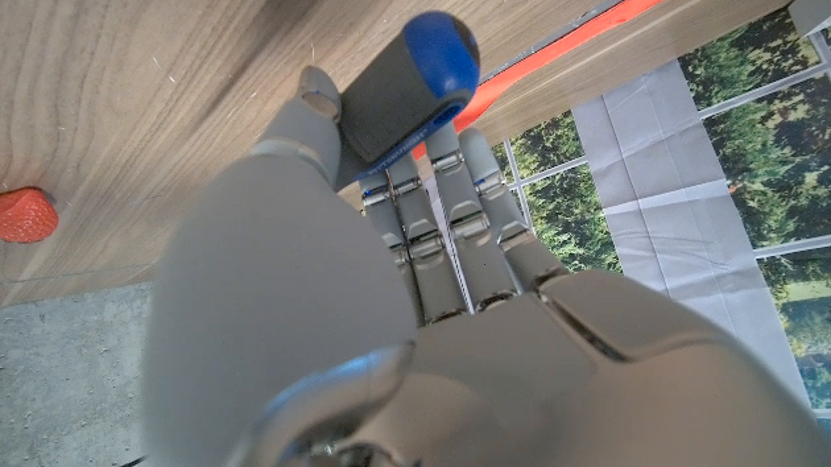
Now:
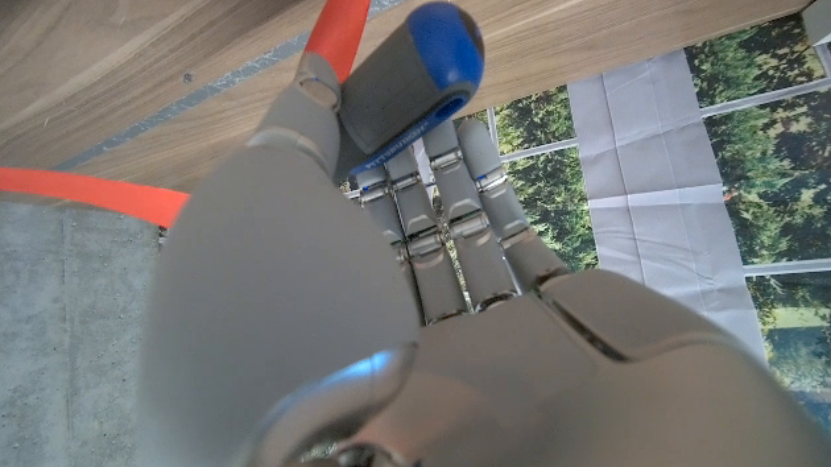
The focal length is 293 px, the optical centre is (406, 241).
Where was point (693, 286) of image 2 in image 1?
[707, 273]
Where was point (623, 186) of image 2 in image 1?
[633, 192]
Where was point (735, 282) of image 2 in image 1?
[747, 265]
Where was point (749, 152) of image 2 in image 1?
[750, 145]
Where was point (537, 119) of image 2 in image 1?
[548, 144]
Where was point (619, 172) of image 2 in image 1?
[628, 180]
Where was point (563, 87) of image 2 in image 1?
[568, 112]
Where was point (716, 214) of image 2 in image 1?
[724, 206]
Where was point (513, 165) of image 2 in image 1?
[533, 186]
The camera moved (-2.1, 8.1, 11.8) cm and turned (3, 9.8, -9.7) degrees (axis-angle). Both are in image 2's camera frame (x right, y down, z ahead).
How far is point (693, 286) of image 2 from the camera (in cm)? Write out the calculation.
Same point in image 1: (707, 273)
Lens distortion: small
Without the rotation = (707, 273) rotated by (-3, -9.8, 9.7) degrees = (612, 323)
Disparity in x = 612 - 693 = -81 px
Pixels from centre = 612 - 406 = 206 px
Depth = (focal length * move right - pixels from centre * move ahead) / disparity = (293 * (-2.1) - 206 * 11.8) / (-81) = (-615.3 - 2430.8) / (-81) = -3046.1 / (-81) = 37.6 cm
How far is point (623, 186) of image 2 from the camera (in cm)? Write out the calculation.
Same point in image 1: (633, 192)
Lens distortion: small
Without the rotation = (633, 192) rotated by (-3, -9.8, 9.7) degrees = (564, 243)
Disparity in x = 564 - 623 = -59 px
Pixels from centre = 564 - 406 = 158 px
Depth = (focal length * move right - pixels from centre * move ahead) / disparity = (293 * (-2.1) - 158 * 11.8) / (-59) = (-615.3 - 1864.4) / (-59) = -2479.7 / (-59) = 42.0 cm
